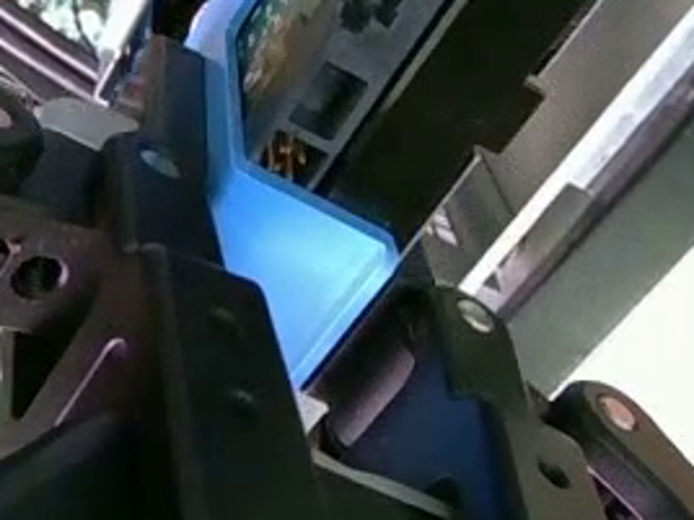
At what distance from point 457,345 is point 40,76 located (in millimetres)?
160

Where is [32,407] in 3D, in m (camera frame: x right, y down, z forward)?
(-0.033, 0.015, 0.104)

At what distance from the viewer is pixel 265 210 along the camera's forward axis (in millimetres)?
125

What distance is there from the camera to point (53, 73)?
0.242 meters

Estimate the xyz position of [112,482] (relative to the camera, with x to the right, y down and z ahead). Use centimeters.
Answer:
(-1.8, 1.7, 7.6)

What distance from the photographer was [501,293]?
0.637 ft

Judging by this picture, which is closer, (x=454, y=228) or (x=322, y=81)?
(x=322, y=81)

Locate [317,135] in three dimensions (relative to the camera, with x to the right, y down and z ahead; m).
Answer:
(-0.004, -0.017, 0.137)

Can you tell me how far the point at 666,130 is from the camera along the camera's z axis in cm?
17.5

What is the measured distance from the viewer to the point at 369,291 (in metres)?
0.134

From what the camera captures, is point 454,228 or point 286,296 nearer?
point 286,296

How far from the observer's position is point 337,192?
0.138 m

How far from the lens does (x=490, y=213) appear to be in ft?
0.660

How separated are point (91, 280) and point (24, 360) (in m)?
0.011

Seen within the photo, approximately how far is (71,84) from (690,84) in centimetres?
14.1

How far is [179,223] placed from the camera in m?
0.105

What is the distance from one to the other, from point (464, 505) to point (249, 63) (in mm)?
75

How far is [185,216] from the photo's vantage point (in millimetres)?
107

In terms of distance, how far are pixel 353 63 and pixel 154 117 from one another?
1.04 inches
